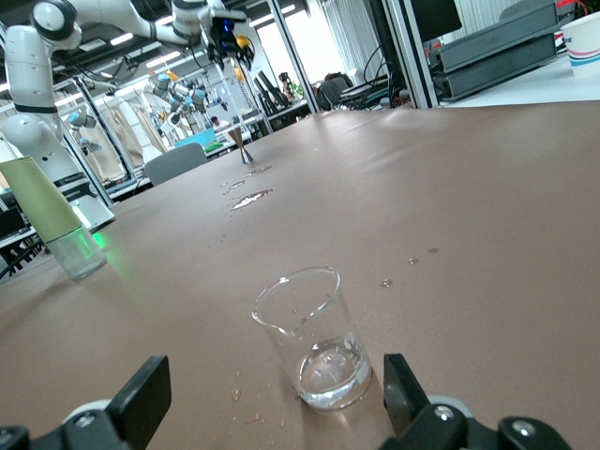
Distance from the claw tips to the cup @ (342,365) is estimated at 39 mm.
